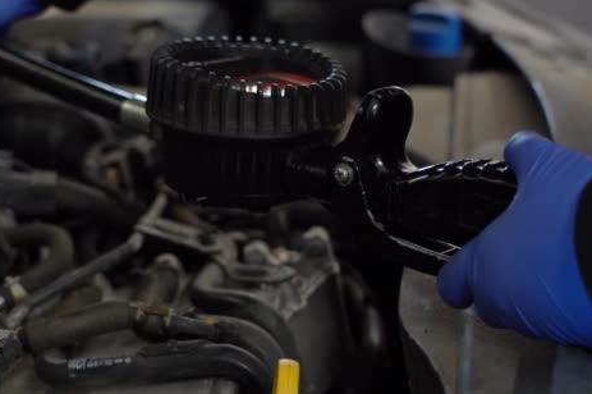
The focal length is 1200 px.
1. Before the grasp: does the blue reservoir cap at x=435, y=30 fit within a 6.8 centimetres grip aperture? Reply YES or NO.
YES
2. depth from camera for the metal pipe at x=53, y=79
74.6 centimetres
3. How far does the rubber hose at x=54, y=256 lie from the point of view of this shot?
70.0 centimetres
4. How far is the blue reservoir cap at x=435, y=30 from me, looking through this camera?
105.7 centimetres
